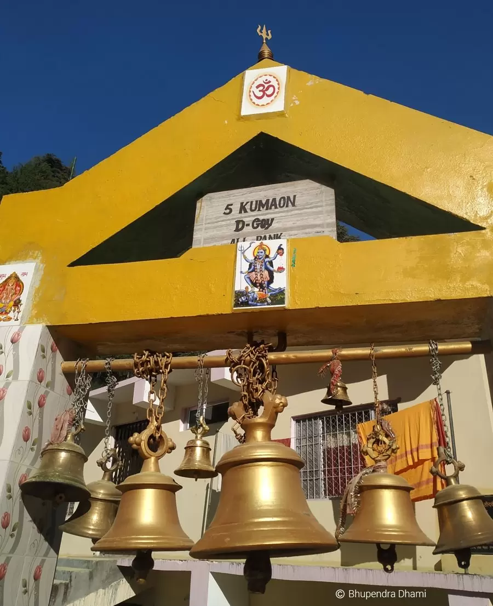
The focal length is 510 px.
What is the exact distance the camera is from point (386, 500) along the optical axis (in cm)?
317

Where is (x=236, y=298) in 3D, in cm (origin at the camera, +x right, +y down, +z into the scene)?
(-7, -4, 385)

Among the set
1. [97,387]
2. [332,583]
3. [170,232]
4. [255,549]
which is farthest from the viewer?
[97,387]

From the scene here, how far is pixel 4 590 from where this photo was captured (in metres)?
3.40

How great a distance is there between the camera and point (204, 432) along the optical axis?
4.84 meters

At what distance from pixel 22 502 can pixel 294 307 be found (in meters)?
2.40

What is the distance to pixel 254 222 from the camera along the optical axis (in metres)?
4.43

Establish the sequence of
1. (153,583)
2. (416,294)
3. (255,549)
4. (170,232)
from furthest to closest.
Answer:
(153,583) → (170,232) → (416,294) → (255,549)

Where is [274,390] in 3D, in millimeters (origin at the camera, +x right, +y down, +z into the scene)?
(176, 548, 3178)

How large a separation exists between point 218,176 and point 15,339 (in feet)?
7.38

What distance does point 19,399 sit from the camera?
3.82 meters

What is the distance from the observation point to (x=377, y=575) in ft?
23.2

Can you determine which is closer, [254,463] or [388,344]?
[254,463]

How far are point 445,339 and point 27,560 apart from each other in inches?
139

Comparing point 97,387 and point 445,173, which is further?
point 97,387

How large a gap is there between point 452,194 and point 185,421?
8950mm

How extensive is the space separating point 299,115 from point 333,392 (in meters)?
2.45

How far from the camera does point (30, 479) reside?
11.0 feet

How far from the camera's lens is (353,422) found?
894 cm

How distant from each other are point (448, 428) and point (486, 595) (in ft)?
7.42

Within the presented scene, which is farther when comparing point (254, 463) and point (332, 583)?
point (332, 583)

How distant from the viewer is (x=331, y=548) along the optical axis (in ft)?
7.75

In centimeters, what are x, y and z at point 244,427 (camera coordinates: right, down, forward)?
(-1, 68, 278)
